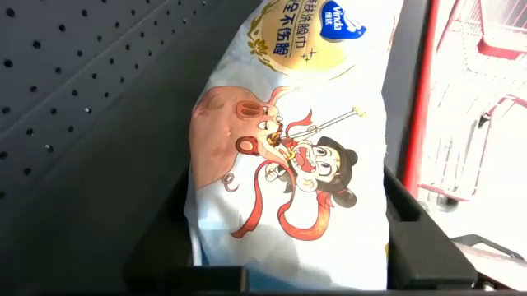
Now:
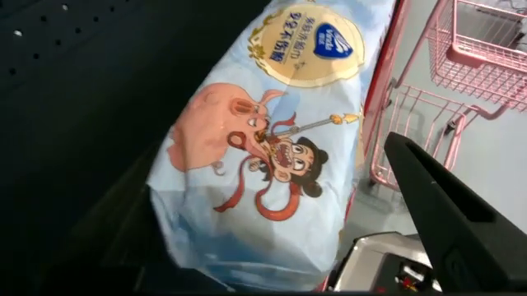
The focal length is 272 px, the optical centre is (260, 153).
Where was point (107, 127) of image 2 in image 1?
[159, 173]
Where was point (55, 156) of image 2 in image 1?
[116, 207]
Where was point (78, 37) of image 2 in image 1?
[123, 86]
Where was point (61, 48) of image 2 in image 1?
[109, 100]
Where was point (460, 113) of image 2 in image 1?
[494, 103]
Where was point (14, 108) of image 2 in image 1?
[74, 162]
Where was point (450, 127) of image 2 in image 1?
[483, 119]
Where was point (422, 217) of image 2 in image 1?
on the gripper
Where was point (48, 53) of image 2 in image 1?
[98, 106]
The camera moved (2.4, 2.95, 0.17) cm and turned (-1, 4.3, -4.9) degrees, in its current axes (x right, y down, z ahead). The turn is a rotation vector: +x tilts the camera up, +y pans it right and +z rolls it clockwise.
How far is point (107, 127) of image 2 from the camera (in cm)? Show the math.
Same point in image 1: (159, 173)
Lens distortion: small
Without the rotation = (159, 173) rotated by (1, -4.3, 4.9) degrees = (134, 159)
Parallax in y = 159 - 127 = 32 px
Pixels from centre = 159 - 153 = 6 px
Depth = (focal length · move down - pixels from centre · move ahead) / parallax = (272 · 2.95 - 6 · 0.17) / 32 = (802.4 - 1.02) / 32 = 801.38 / 32 = 25.0 cm
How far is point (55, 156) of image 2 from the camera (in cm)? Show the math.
Same point in image 1: (116, 207)
Lens distortion: small
Without the rotation = (116, 207) rotated by (1, -4.3, 4.9) degrees = (85, 190)
Parallax in y = 190 - 156 = 34 px
Pixels from centre = 190 - 153 = 37 px
Depth = (focal length · move down - pixels from centre · move ahead) / parallax = (272 · 2.95 - 37 · 0.17) / 34 = (802.4 - 6.29) / 34 = 796.11 / 34 = 23.4 cm
